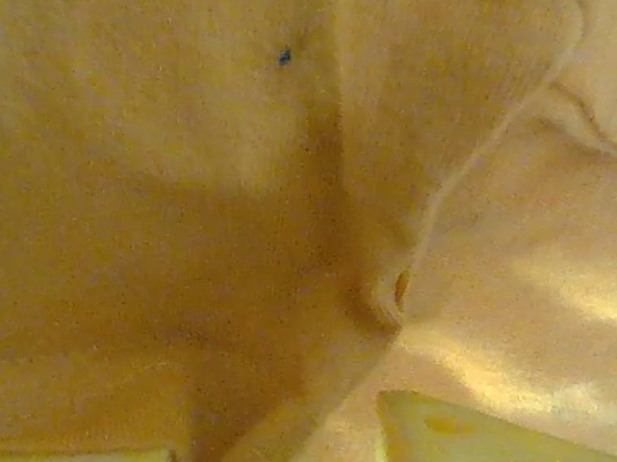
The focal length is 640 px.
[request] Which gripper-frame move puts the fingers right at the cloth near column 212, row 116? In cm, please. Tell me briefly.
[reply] Shift 0.9 cm left, 4.7 cm up and 0.0 cm forward.
